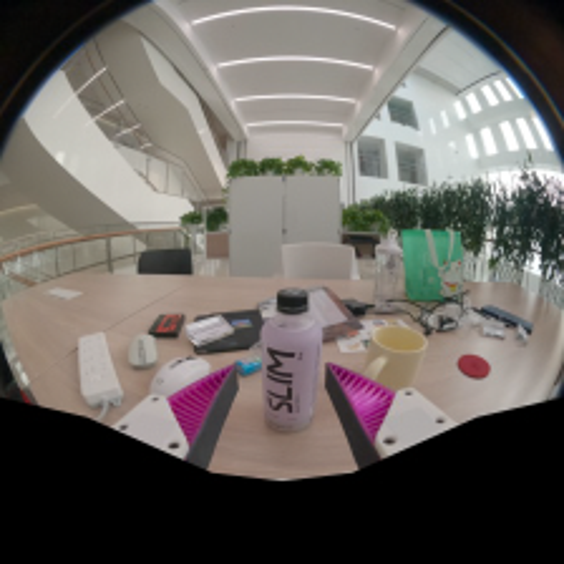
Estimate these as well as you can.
Query: Which one's further back, the point at column 321, row 240 or the point at column 207, row 298?
Result: The point at column 321, row 240
Query: How far apart are the point at column 169, row 200 and the wooden table at pixel column 101, row 308 in real space, point to point? It may not be in the frame, in which case answer 'none'.
Result: 4654 mm
Query: Give the pixel coordinates of the pale pink bottle. It may not be in the frame, in which case answer 'none'.
Result: column 290, row 366
Query: What's the camera's distance to the point at column 132, row 328?
Result: 463 mm
Query: Give a pixel on a yellow cup, and its distance along the optical axis in millimetres. It may not be in the frame, in which case answer 'none'.
Result: column 399, row 338, 323 mm
